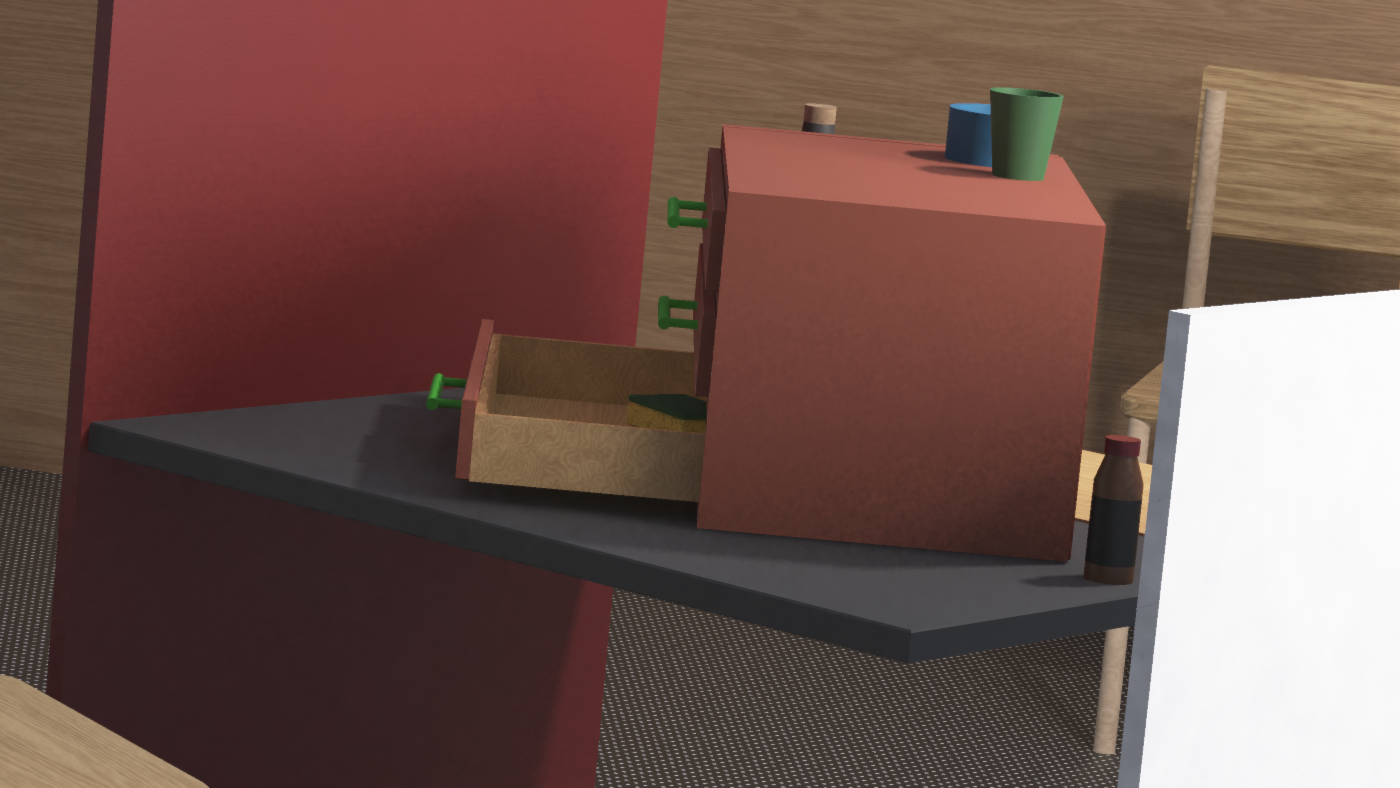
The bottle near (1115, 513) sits 4.43 meters from the camera.
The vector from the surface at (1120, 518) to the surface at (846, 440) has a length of 0.24 meters.
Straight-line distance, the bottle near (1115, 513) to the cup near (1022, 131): 0.46 meters.
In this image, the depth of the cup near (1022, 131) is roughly 4.73 meters.
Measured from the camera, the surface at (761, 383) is 4.48 meters away.
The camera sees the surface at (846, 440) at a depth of 4.49 meters.
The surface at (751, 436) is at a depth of 4.49 meters.
